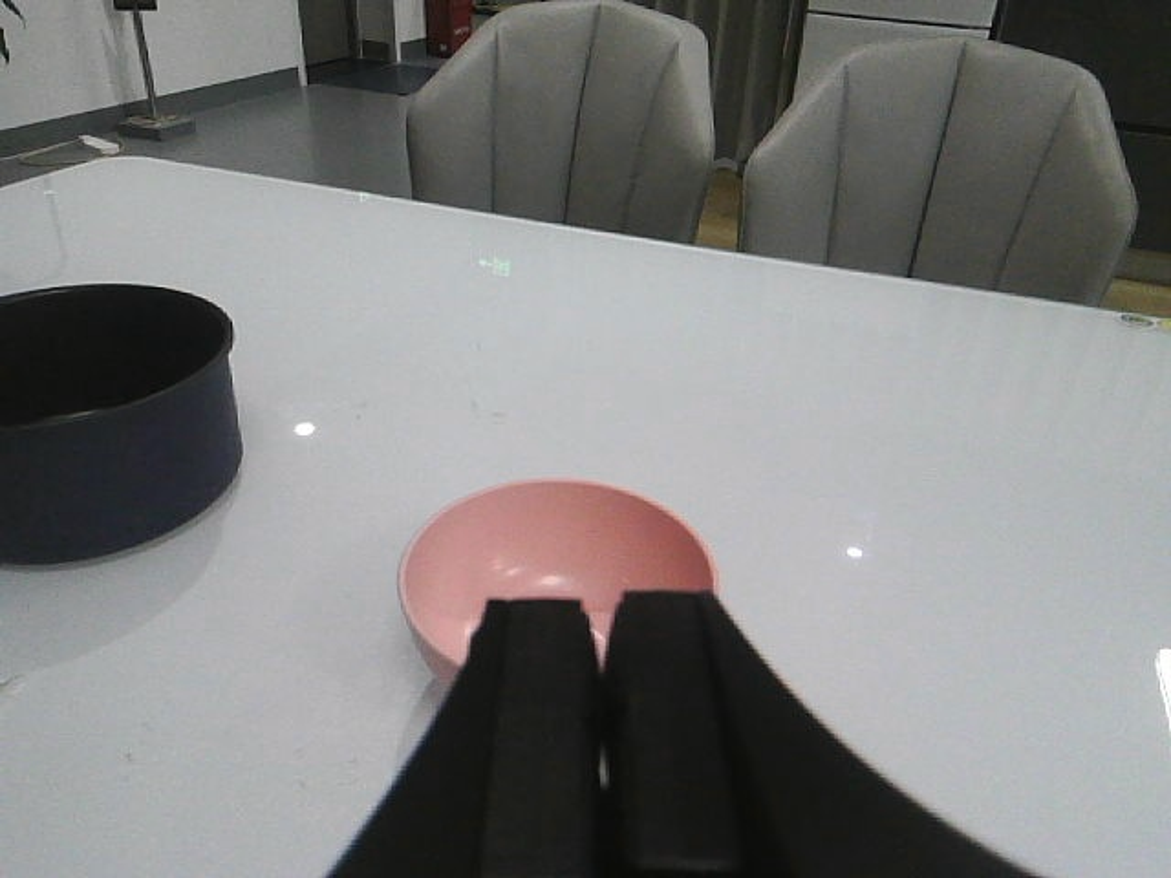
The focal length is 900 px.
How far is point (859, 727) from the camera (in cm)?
39.0
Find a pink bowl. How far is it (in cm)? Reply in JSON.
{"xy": [582, 540], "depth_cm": 43.8}
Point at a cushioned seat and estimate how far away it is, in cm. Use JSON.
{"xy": [571, 110], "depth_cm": 140.0}
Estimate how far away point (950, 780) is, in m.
0.370
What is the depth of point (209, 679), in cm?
39.5
